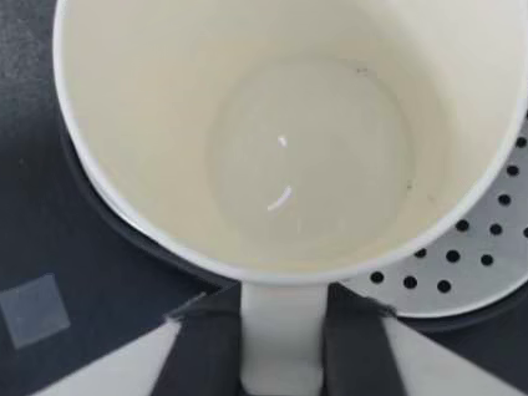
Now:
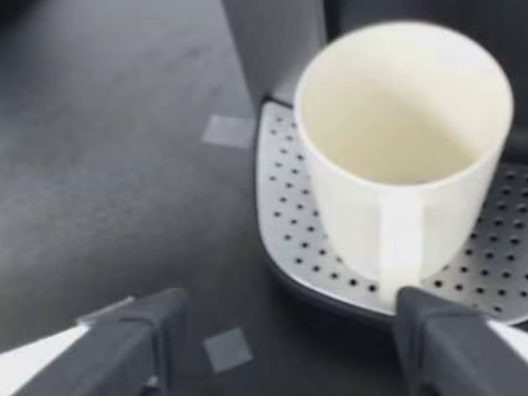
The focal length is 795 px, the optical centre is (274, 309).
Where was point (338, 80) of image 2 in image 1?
out of view
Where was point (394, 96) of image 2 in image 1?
out of view
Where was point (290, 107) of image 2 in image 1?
out of view
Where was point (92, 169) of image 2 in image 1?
out of view
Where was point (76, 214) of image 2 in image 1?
out of view
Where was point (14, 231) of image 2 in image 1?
out of view
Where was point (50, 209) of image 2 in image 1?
out of view
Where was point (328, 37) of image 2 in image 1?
out of view
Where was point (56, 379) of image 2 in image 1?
on the gripper
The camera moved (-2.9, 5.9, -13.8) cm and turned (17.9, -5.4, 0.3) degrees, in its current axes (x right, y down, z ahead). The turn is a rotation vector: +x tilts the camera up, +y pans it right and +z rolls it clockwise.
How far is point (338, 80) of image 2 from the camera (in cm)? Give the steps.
Match in image 1: out of view, so can't triangulate
Estimated depth ≈ 31.6 cm
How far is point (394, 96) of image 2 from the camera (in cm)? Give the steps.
Match in image 1: out of view, so can't triangulate
Estimated depth ≈ 33.5 cm
